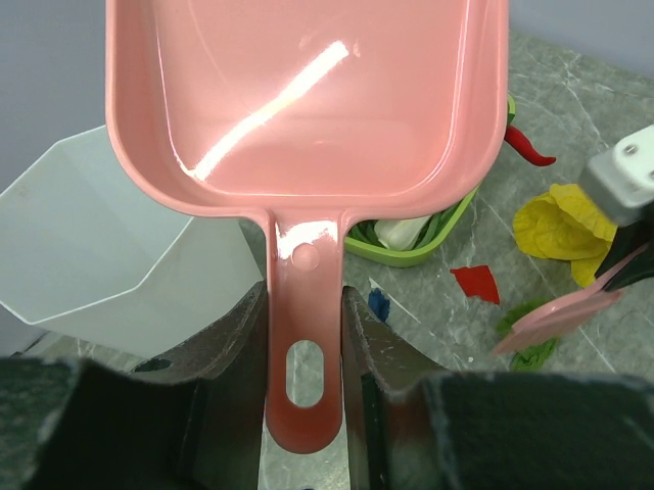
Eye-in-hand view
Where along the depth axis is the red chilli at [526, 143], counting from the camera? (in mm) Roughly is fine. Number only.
525
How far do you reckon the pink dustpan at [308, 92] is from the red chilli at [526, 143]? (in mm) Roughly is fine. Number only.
462
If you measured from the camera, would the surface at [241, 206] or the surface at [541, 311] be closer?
surface at [241, 206]
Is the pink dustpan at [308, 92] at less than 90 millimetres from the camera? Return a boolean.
false
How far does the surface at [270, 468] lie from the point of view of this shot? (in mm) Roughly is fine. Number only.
477
